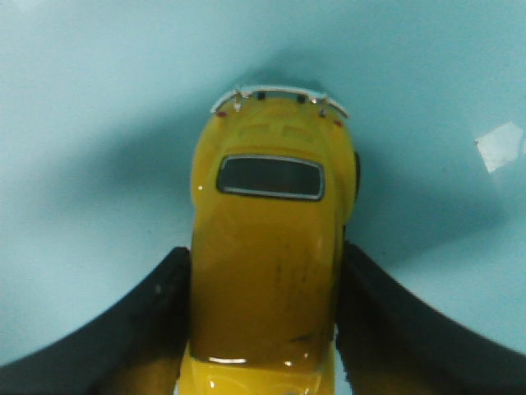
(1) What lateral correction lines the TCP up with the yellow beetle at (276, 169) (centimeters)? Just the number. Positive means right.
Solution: 0.4
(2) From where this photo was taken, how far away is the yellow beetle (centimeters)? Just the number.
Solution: 9.9
